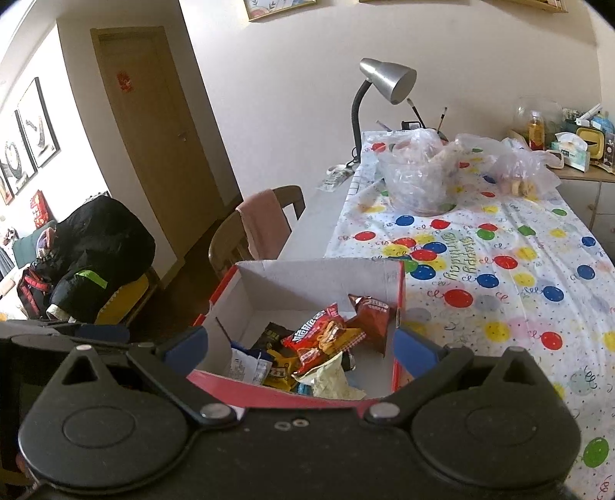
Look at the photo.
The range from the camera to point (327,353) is 331 mm.
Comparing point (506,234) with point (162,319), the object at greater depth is point (162,319).
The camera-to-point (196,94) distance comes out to 2286 mm.
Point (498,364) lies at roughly 68 mm from the camera.
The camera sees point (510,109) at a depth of 794 mm.
